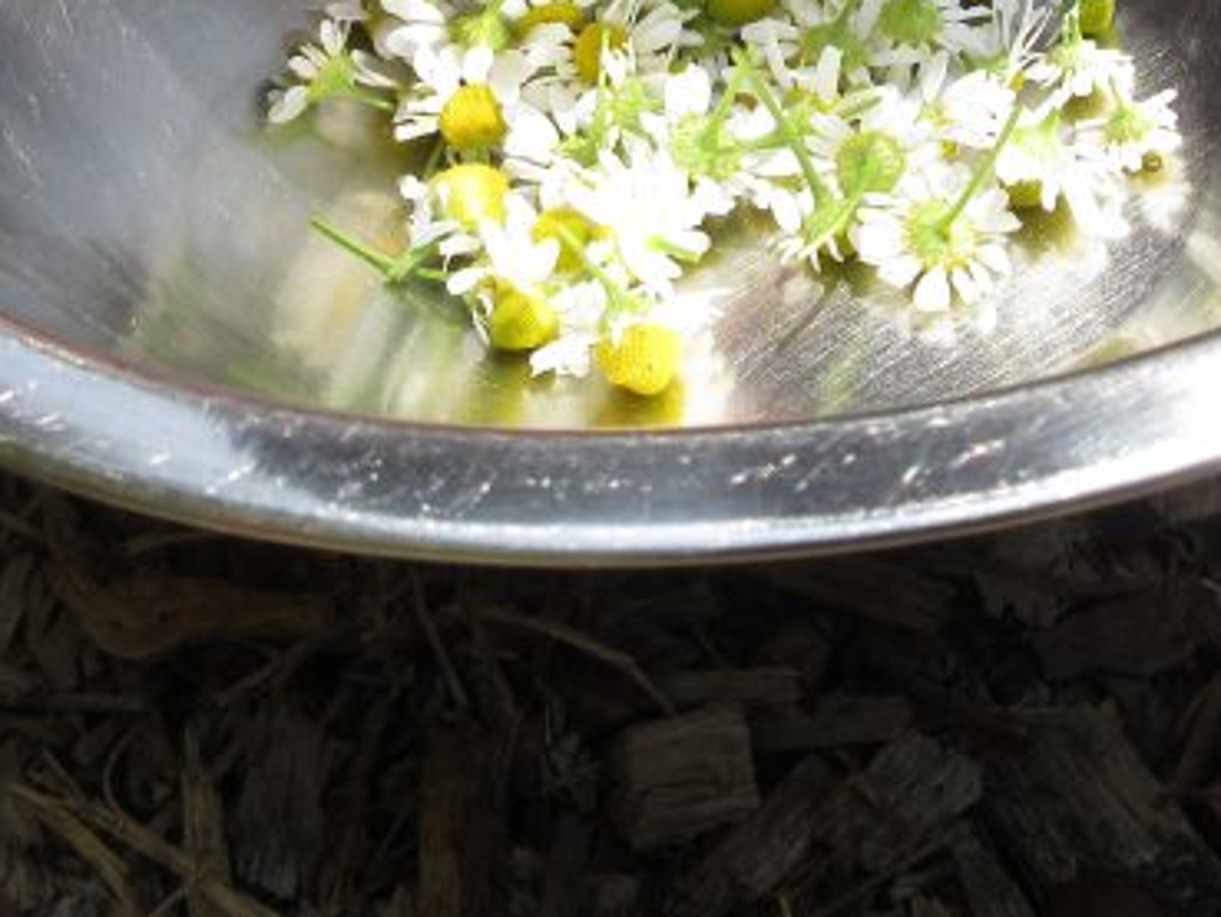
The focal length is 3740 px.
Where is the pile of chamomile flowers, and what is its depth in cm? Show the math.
Pixel: (723, 97)
Opposite edges: (269, 97), (1169, 97)
Apparent size = 1169 - 269 = 900 px
Actual size ≈ 8.6 cm
Distance = focal length × actual size / apparent size = 3740 × 8.6 / 900 = 35.7 cm
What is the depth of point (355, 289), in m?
0.349
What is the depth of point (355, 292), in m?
0.348
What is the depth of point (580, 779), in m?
0.316
